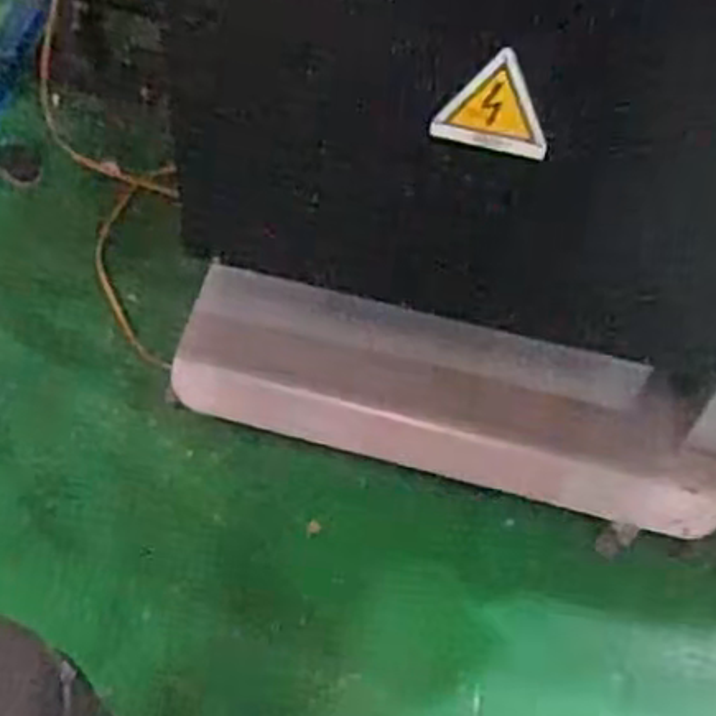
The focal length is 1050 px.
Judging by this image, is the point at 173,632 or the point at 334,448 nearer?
the point at 173,632

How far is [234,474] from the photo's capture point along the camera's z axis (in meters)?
1.325

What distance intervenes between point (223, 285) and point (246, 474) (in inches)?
9.34

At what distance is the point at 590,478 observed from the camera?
127.7 centimetres

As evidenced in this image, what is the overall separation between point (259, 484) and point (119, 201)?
0.473 m

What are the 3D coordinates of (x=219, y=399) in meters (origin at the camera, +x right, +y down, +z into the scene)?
(-0.172, 0.054, 1.315)

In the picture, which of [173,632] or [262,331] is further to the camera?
[262,331]

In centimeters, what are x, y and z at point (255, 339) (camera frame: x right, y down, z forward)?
(-12.6, -2.0, 131.9)

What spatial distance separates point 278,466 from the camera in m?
1.335

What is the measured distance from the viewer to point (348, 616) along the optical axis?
1.248 m

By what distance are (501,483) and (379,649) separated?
0.260 metres

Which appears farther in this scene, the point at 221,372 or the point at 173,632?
the point at 221,372

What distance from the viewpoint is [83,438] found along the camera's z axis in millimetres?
1334

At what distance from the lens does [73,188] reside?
5.014ft

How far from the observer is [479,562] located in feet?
4.174

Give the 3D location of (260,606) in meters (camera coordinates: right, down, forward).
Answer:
(-0.116, 0.299, 1.240)

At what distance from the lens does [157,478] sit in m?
1.307

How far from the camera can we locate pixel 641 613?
1250 mm

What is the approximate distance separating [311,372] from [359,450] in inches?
4.56

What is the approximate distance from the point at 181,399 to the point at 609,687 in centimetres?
62.8

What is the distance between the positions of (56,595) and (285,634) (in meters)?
0.271
